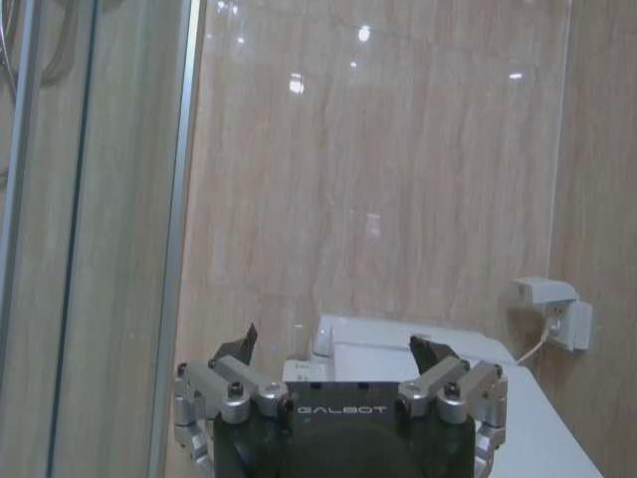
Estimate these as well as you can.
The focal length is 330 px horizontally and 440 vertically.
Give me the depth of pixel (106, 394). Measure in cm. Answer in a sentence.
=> From the viewpoint of this photo, pixel (106, 394) is 70.0 centimetres away.
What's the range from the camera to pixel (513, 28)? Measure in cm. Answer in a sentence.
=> The camera is separated from pixel (513, 28) by 94.3 centimetres.
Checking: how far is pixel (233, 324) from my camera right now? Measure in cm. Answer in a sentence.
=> The camera depth at pixel (233, 324) is 81.3 centimetres.
